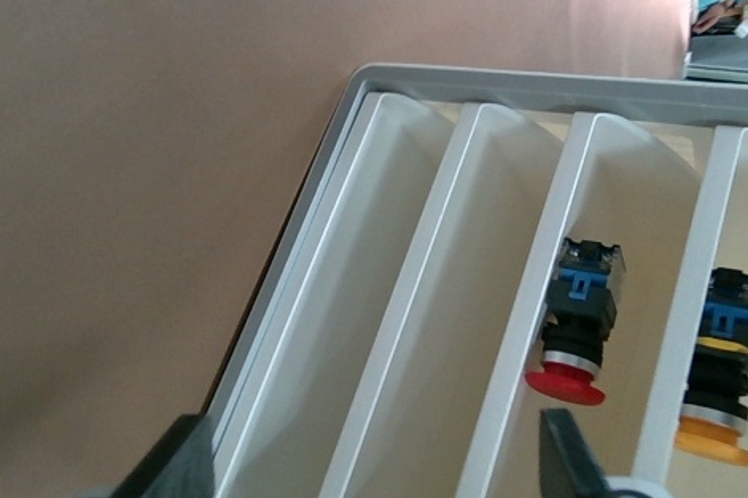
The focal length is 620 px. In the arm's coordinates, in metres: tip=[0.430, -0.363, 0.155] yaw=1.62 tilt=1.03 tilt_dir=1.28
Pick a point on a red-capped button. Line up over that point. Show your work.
Red-capped button: pixel (575, 319)
Spot straight below the gripper: (51, 281)
Offset right in the picture ≈ 0.155 m
Offset up in the picture ≈ -0.050 m
Picture right, in the arm's axes = (cos(yaw), sin(yaw)) = (cos(1.62), sin(1.62)) = (-0.049, 0.999)
Picture up, in the arm's axes = (-sin(yaw), cos(yaw)) = (-0.999, -0.049)
Move = offset right * picture right + offset up * picture up = 0.155 * (-0.049, 0.999) + (-0.050) * (-0.999, -0.049) = (0.042, 0.157) m
Goal = tip + move = (0.430, -0.363) + (0.042, 0.157) = (0.472, -0.206) m
Distance to move = sqrt(0.042^2 + 0.157^2) = 0.163 m
Lined up before moving (within 0.02 m)? 0.163 >= 0.02, so no
